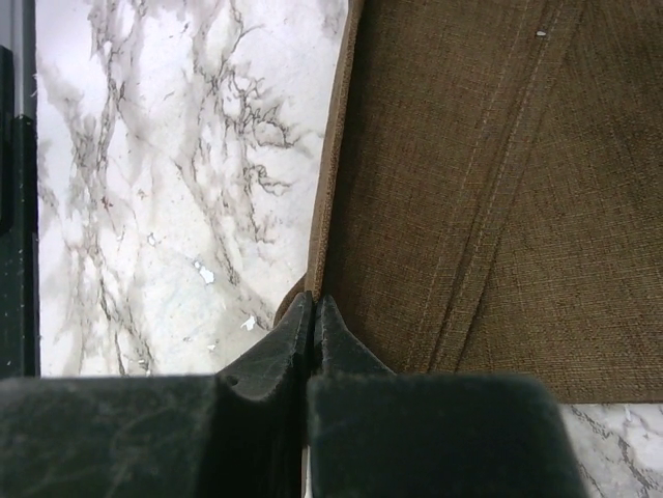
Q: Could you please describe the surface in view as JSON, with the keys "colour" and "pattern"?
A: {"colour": "white with grey veins", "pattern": "marble"}
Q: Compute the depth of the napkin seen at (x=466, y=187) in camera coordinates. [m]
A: 0.170 meters
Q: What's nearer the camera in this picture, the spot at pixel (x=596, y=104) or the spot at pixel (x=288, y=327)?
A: the spot at pixel (x=288, y=327)
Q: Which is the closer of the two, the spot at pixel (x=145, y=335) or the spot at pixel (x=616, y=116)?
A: the spot at pixel (x=616, y=116)
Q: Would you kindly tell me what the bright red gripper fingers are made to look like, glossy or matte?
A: The fingers are black, not bright red.
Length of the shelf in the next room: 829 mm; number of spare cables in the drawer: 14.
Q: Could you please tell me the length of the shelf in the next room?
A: The shelf in the next room is 829 mm long.
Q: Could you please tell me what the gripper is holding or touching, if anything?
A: The edge of a brown fabric
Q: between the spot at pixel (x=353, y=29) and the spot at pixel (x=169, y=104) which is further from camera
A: the spot at pixel (x=169, y=104)
